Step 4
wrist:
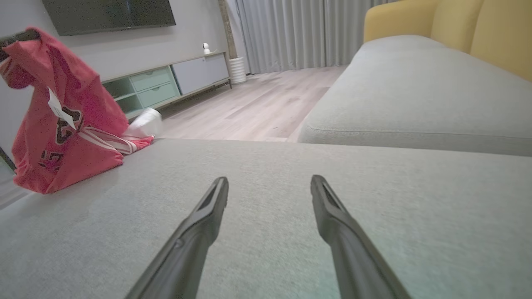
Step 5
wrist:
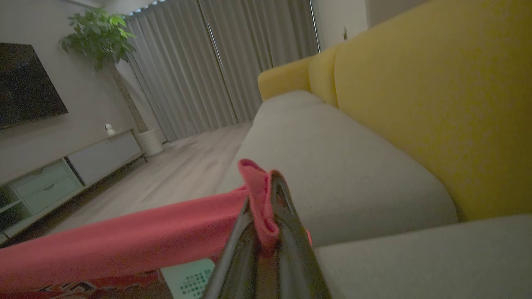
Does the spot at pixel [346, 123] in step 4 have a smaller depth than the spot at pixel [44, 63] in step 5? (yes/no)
yes
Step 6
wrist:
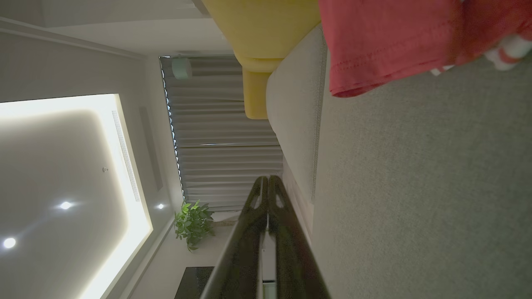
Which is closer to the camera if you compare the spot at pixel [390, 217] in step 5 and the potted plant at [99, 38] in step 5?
spot at pixel [390, 217] in step 5
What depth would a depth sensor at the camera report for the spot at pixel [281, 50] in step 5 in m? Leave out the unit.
3.058
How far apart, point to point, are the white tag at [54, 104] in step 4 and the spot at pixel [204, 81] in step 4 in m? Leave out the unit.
2.425
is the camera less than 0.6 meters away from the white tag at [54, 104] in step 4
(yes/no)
yes
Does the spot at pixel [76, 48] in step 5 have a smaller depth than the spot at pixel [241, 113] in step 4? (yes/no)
no
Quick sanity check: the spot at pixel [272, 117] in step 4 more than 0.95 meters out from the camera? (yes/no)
yes
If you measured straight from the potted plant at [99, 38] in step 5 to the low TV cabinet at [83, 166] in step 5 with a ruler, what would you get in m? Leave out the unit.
1.583
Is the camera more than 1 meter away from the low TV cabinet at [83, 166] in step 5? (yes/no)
yes
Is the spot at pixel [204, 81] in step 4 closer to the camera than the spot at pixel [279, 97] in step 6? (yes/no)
no
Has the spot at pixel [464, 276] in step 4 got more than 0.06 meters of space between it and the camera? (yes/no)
yes
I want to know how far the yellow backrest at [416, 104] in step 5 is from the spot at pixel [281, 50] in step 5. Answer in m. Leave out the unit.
3.030
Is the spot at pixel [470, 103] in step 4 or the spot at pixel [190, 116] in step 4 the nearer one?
spot at pixel [470, 103] in step 4
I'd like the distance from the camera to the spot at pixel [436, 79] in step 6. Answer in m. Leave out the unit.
0.130
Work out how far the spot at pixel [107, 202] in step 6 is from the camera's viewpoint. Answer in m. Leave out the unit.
2.592
